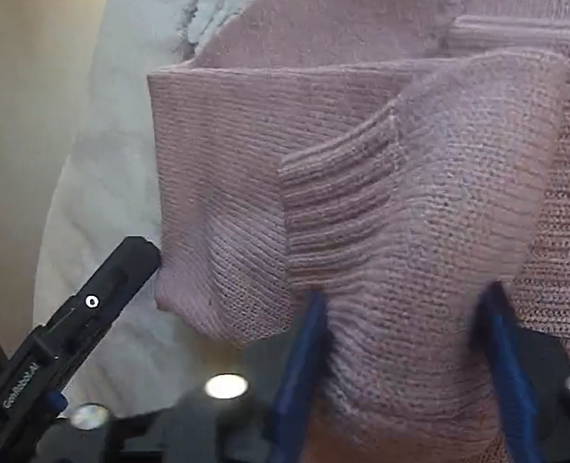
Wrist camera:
Say whether the spot at pixel x=98, y=320 sits closer to the lens than the spot at pixel x=501, y=355 does.
Answer:
No
Going by depth from the camera, is the spot at pixel x=200, y=408 the nearer one relative to the spot at pixel x=18, y=163?
Answer:
Yes
depth from camera for the spot at pixel x=430, y=451
Answer in inches.
Answer:
4.8 in
What distance separates the spot at pixel x=8, y=39 from the camera, in inches?
Answer:
61.9 in
